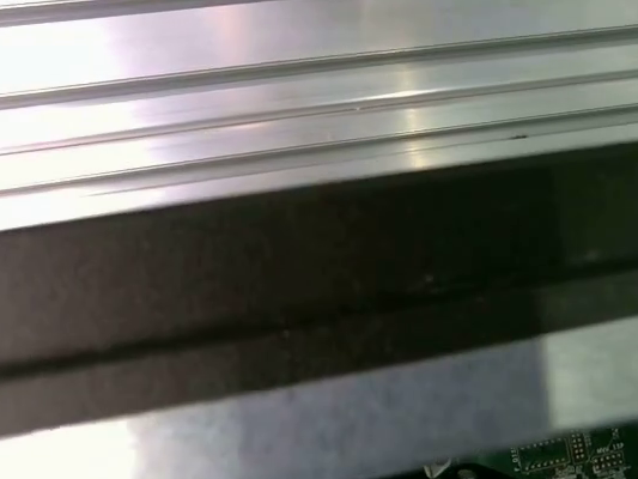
In this image, the depth of point x=518, y=473 is roughly 17.8 centimetres.
In camera coordinates, point x=247, y=41 has a depth of 21.0 centimetres.
Relative to the camera, point x=528, y=26 sits at a depth of 22.6 centimetres.
Measured from the camera, point x=353, y=143 is 21.1 centimetres away.
Measured from the camera, point x=336, y=96 is 21.2 centimetres away.
